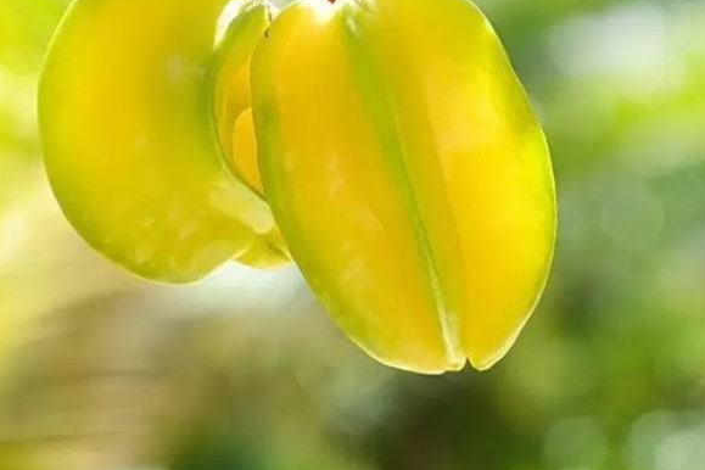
**Question:** how far away is pixel (362, 179) from the camera in this shot
(Unit: cm) Number only.
**Answer:** 43.8

**Question:** Where along the depth axis is the cluster of two fruits, counting from the camera (cm)? Number only.
**Answer:** 43.7

**Question:** Between pixel (362, 179) and the cluster of two fruits near (306, 147), what's the distance (cm)? Number only.
**Answer:** 1.5

**Question:** What's the depth to the ripe carambola fruit near (404, 172) (cm)? Number only.
**Answer:** 43.8

**Question:** depth of pixel (333, 28)
(Unit: cm) Number only.
**Answer:** 44.4

